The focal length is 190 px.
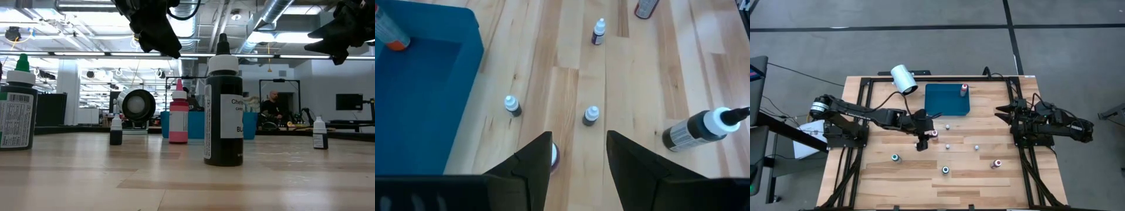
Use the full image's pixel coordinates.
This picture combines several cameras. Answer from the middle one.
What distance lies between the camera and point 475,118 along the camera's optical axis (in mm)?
281

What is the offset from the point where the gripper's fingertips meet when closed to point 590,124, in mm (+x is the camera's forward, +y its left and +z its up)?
(165, -28, -5)

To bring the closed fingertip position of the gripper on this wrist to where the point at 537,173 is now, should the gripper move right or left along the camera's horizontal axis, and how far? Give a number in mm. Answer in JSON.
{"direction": "left", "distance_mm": 20}

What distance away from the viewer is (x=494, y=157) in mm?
260

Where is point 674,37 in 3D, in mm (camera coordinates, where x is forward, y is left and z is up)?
(360, -212, 134)

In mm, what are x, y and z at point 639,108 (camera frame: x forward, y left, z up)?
(298, -118, -2)

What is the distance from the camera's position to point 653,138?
0.919 ft

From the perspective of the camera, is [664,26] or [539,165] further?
[664,26]

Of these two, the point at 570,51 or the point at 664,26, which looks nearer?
the point at 570,51

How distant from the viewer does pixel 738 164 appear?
0.270 meters

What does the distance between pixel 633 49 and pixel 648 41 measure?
3.7cm

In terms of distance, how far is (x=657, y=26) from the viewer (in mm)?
368

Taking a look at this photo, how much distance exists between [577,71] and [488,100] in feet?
0.499

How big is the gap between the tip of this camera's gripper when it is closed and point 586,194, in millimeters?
169

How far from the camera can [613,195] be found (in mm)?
249

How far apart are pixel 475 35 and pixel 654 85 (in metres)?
0.292

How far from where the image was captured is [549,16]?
0.366m

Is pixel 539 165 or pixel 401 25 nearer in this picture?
pixel 539 165

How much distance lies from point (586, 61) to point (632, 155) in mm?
273

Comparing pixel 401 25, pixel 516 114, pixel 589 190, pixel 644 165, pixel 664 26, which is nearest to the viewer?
pixel 644 165

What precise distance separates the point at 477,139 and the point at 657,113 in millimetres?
272

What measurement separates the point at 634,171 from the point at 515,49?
31.0 centimetres

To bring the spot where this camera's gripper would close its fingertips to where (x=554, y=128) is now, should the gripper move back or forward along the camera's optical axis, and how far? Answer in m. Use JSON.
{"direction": "forward", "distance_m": 0.170}

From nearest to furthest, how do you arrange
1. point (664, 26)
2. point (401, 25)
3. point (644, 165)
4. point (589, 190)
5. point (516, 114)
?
point (644, 165), point (589, 190), point (516, 114), point (401, 25), point (664, 26)

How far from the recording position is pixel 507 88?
303 mm

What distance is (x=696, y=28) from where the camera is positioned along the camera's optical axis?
37.1 cm

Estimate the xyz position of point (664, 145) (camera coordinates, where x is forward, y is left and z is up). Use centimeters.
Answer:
(27.7, -14.7, -5.5)
